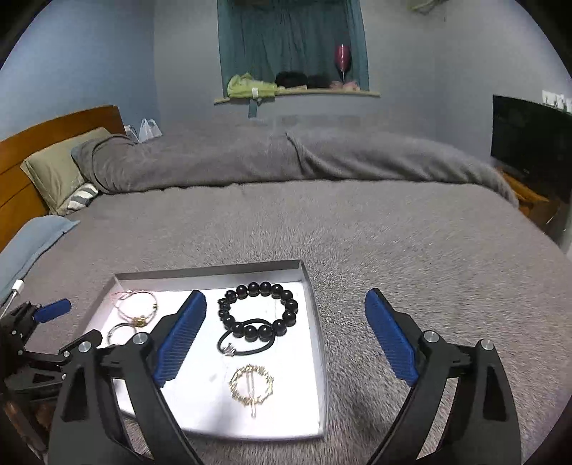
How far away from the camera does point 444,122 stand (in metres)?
1.519

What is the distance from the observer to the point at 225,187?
0.608m

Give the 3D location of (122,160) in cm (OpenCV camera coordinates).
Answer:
(-73.1, -34.0, 76.9)

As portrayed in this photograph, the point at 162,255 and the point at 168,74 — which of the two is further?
the point at 168,74

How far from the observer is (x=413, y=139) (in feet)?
1.864

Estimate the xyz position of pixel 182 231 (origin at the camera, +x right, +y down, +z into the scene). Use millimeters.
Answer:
(-203, -7, 417)

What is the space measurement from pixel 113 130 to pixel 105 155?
0.687 m

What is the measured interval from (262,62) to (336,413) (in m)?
2.875

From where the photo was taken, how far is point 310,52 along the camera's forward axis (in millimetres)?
1920

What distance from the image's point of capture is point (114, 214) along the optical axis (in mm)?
555

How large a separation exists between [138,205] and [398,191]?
0.741 m

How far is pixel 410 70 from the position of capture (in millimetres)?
1451

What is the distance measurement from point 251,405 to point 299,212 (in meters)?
0.352

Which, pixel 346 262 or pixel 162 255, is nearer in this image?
pixel 346 262

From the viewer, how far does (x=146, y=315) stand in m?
0.236

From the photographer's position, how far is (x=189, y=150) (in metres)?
0.711

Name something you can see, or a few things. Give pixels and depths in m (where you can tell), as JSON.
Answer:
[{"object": "window ledge", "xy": [297, 93]}, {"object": "dark screen", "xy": [533, 140]}, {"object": "wooden headboard", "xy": [21, 154]}, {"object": "tray", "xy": [318, 358], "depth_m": 0.162}, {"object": "grey blanket", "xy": [393, 233], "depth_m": 0.337}]

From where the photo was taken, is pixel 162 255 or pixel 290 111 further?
pixel 290 111
